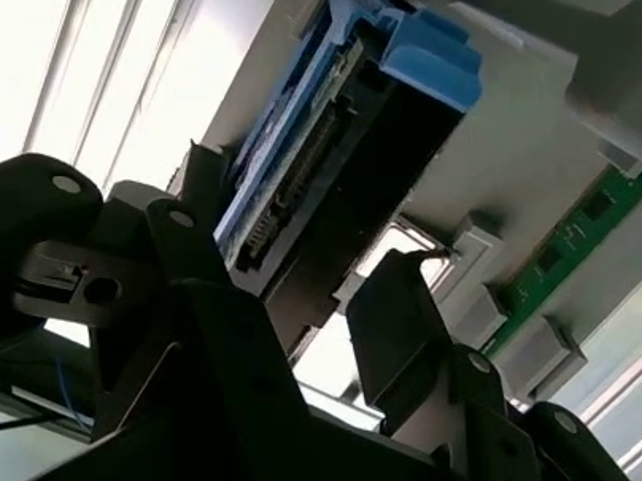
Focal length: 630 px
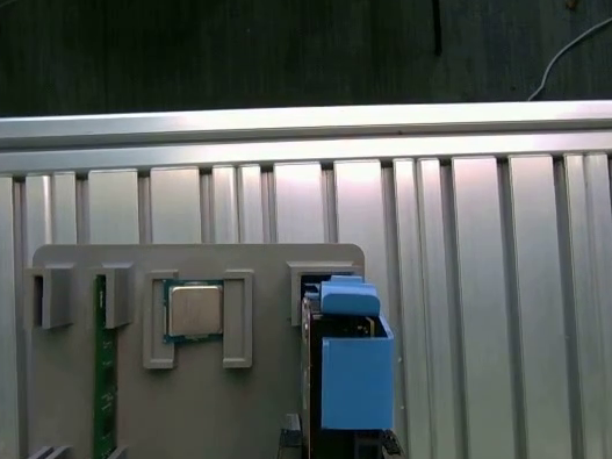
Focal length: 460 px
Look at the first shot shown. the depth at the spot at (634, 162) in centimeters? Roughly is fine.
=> About 25 cm.
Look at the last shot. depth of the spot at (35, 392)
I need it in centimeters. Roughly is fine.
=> About 28 cm.
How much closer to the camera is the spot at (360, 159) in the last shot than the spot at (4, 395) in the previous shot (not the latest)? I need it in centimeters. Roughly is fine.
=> 90 cm.
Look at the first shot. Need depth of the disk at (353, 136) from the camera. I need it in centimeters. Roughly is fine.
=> About 12 cm.
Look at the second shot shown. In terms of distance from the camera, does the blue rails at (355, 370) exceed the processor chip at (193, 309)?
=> No.
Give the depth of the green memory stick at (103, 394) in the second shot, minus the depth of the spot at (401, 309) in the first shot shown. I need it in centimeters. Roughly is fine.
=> 12 cm.
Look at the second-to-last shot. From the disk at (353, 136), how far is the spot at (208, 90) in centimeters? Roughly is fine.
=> About 16 cm.
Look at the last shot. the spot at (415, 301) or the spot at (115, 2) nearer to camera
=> The spot at (415, 301).
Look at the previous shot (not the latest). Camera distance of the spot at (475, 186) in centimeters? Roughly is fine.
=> About 28 cm.
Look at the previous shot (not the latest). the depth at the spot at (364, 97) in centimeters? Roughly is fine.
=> About 11 cm.
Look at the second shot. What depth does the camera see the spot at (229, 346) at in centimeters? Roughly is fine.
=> About 28 cm.
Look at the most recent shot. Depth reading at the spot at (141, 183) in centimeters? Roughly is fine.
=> About 30 cm.
